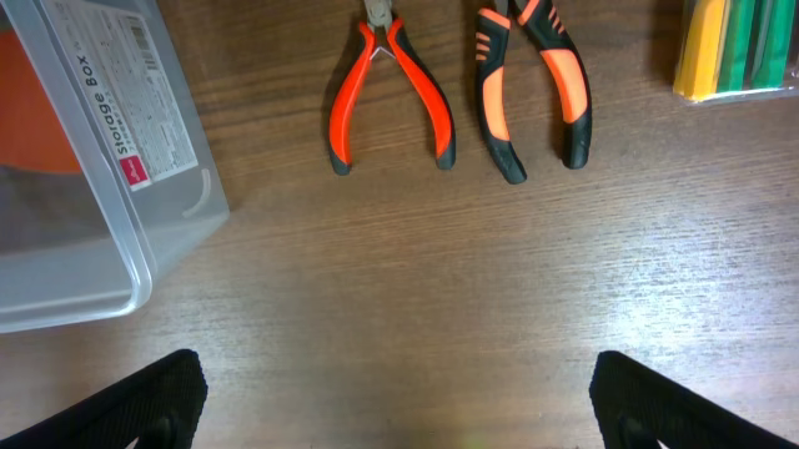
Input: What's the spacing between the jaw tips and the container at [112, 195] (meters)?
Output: 0.145 m
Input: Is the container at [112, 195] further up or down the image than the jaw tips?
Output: up
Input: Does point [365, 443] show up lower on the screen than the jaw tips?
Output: yes
